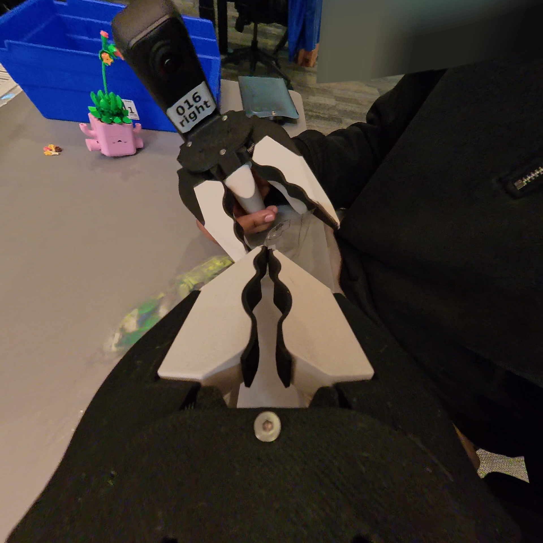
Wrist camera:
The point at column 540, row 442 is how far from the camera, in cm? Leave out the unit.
21.7
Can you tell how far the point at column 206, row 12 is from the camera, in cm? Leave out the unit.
123.3
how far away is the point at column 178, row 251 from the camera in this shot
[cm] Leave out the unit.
29.4
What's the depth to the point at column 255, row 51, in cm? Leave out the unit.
187.7
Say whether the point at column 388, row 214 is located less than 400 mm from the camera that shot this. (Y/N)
Y
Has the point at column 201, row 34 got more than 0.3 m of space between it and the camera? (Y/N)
Y
